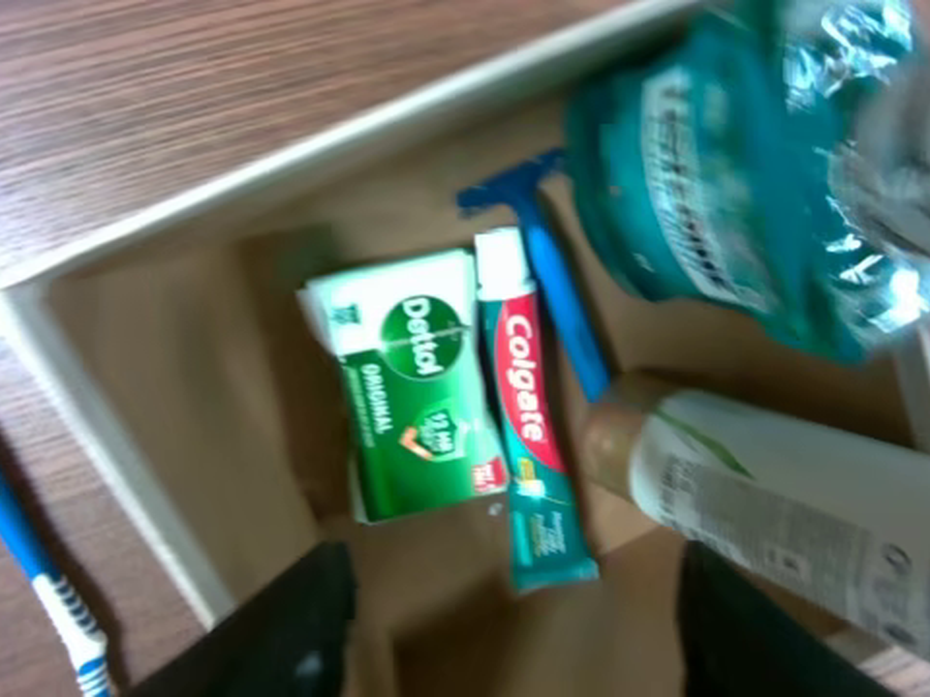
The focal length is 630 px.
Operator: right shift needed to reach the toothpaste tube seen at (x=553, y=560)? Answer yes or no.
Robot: yes
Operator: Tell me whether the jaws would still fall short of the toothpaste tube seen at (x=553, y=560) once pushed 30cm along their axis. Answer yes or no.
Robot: no
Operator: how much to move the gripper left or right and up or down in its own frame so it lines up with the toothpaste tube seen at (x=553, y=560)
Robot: 1.4cm right, then 11.7cm down
